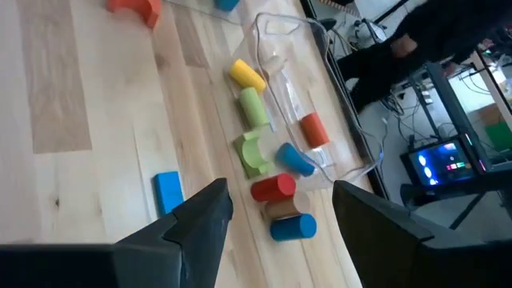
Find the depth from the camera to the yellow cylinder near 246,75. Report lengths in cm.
The yellow cylinder near 246,75 sits about 40 cm away.
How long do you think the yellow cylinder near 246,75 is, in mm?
Probably 61 mm.
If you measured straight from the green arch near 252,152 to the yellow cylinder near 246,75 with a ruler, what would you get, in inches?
Roughly 5 in.
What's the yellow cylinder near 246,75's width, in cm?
I'd put it at 3 cm.
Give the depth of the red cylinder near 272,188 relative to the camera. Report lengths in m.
Around 0.33 m.
